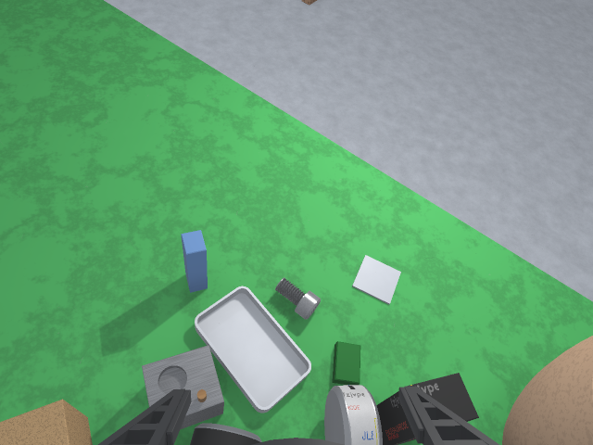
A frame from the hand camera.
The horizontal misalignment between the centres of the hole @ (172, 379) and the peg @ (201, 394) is 33 millimetres.
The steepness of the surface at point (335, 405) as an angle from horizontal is 89 deg.
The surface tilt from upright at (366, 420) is 85 deg.
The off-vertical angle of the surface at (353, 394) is 47 deg.
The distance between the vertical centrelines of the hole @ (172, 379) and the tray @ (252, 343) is 92 millimetres.
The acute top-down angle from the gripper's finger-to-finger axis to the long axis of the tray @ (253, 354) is 49 deg.
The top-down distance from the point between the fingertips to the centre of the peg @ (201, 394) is 68 millimetres.
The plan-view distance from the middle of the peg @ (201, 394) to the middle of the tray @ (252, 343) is 82 millimetres.
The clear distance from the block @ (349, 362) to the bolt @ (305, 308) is 43 millimetres.
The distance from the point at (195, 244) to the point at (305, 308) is 149 millimetres.
